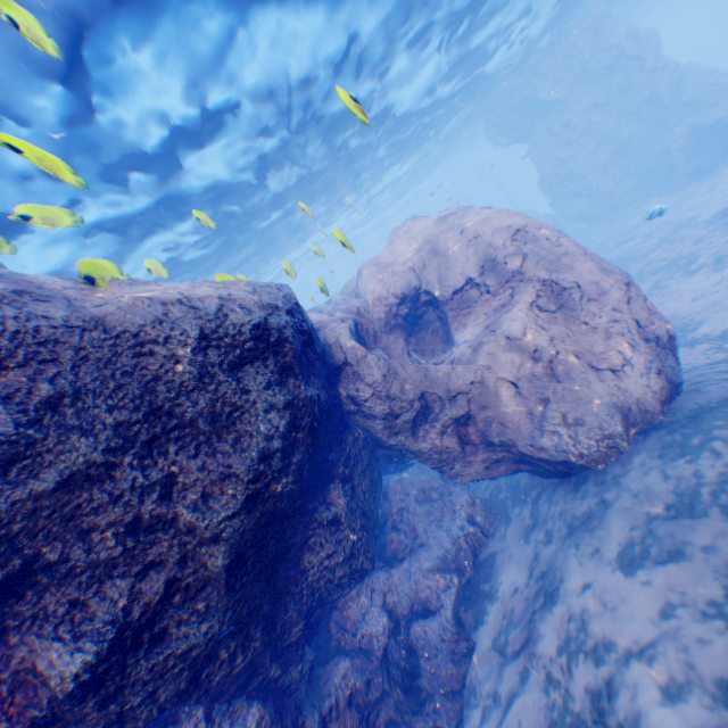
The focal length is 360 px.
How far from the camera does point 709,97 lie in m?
22.2

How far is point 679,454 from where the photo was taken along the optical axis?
16.2ft

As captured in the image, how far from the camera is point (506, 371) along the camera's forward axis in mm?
6445

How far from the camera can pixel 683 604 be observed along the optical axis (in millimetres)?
3488

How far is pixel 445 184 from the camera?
60.8m

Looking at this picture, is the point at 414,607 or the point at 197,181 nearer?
the point at 414,607

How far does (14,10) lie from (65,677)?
5433mm

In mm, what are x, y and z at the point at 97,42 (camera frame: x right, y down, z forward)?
(-5087, -6128, 6941)

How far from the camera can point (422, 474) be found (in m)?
9.12

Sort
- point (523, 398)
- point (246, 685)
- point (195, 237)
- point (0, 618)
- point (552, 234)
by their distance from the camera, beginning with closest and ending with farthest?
1. point (0, 618)
2. point (246, 685)
3. point (523, 398)
4. point (552, 234)
5. point (195, 237)

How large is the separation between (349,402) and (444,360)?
223 cm

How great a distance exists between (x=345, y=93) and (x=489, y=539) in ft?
25.7

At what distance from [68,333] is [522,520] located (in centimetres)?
721

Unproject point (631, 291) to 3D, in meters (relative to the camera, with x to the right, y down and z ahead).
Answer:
(5.06, -1.36, 6.88)

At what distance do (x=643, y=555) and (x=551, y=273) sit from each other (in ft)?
16.6

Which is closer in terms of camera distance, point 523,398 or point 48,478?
point 48,478

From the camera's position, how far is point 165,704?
3.44m

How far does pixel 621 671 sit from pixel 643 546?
1.33 metres

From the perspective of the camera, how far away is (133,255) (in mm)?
15164

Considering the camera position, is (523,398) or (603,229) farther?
(603,229)

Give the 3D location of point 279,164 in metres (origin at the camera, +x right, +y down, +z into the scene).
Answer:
(-3.77, -8.87, 16.17)

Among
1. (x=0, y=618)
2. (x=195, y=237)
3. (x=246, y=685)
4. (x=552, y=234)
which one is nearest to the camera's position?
(x=0, y=618)

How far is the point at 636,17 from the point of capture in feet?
123
